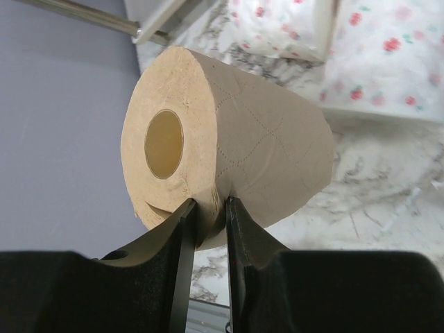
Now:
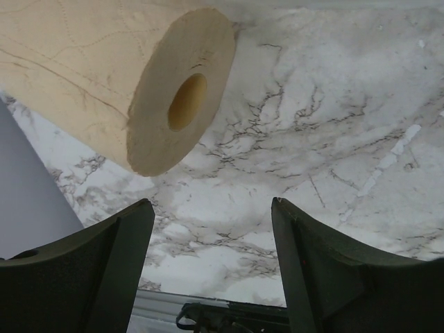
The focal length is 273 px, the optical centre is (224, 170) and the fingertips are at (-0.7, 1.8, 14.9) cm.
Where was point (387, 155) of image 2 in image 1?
[401, 205]
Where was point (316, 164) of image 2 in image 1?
[355, 206]
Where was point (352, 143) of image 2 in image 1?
[378, 194]
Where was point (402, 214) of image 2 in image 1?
[410, 247]
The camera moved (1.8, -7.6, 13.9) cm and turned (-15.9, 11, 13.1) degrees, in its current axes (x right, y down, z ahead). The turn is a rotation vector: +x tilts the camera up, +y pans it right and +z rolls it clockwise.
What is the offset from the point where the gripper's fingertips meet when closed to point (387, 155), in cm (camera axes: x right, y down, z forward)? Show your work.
In image 1: (401, 205)
Lens distortion: small
Without the rotation = (401, 205) rotated by (15.9, -11, -13.1) degrees = (332, 97)
Disparity in y = 97 - 155 = -58 px
Pixels from centre = 97 - 170 = -73 px
Depth = (focal length × move down - pixels from centre × move ahead) / disparity = (273 × (-7.6) - (-73) × 13.9) / (-58) = (-2074.8 - (-1014.7)) / (-58) = -1060.1 / (-58) = 18.3 cm
Right of the camera ≈ 11.1 cm
Down from the camera ≈ -1.0 cm
From the fingertips = (right, down, depth) - fingertips = (11.1, -1.0, 18.3) - (-0.7, 1.8, 14.9) = (11.8, -2.8, 3.4) cm
Would the fingertips close on that exact spot? no
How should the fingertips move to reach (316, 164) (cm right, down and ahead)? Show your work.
In image 1: (355, 206)
Lens distortion: small
Without the rotation = (355, 206) rotated by (15.9, -11, -13.1) degrees = (293, 107)
Disparity in y = 107 - 164 = -57 px
Pixels from centre = 107 - 170 = -63 px
Depth = (focal length × move down - pixels from centre × move ahead) / disparity = (273 × (-7.6) - (-63) × 13.9) / (-57) = (-2074.8 - (-875.7)) / (-57) = -1199.1 / (-57) = 21.0 cm
Right of the camera = (x - centre x) × depth / focal length = (316 - 224) × 21.0 / 273 = 7.1 cm
Down from the camera = (y - centre y) × depth / focal length = (164 - 170) × 21.0 / 273 = -0.5 cm
From the fingertips = (right, down, depth) - fingertips = (7.1, -0.5, 21.0) - (-0.7, 1.8, 14.9) = (7.8, -2.3, 6.1) cm
Would the fingertips close on that exact spot? no
